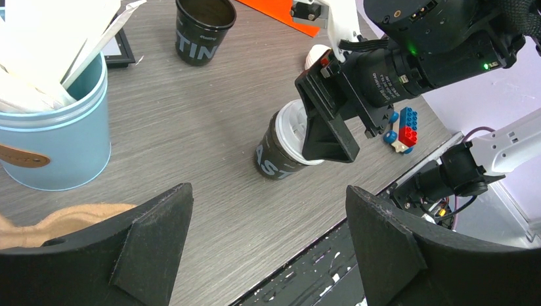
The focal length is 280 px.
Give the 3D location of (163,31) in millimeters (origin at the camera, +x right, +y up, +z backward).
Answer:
(-184, 208, -486)

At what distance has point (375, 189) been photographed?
0.539 meters

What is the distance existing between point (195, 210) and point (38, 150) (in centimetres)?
18.5

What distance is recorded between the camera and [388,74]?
9.62 inches

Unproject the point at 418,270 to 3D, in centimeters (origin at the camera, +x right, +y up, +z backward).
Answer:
(3.9, -3.1, -7.4)

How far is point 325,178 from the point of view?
0.497 metres

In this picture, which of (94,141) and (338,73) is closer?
(338,73)

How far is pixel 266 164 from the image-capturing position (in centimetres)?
41.0

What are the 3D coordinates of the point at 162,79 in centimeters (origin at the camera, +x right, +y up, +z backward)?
(-16.8, 11.5, -44.4)

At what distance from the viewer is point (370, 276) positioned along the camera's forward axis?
0.110 m

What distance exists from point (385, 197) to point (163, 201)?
506 mm

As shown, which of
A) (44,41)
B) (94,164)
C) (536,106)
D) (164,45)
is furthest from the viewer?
(536,106)

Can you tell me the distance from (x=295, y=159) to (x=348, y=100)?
10.7cm

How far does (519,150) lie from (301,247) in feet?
1.157

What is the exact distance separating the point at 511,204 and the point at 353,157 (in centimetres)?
70.9

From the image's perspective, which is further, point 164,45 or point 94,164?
point 164,45

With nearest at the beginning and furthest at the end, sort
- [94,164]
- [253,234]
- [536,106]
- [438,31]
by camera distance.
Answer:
[438,31] < [94,164] < [253,234] < [536,106]

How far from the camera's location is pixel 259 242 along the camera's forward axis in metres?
0.394

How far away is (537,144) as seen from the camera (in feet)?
1.286

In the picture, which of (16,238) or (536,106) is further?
(536,106)

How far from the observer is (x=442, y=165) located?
21.29 inches

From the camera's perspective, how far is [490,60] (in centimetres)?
19.8

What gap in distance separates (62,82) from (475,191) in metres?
0.602
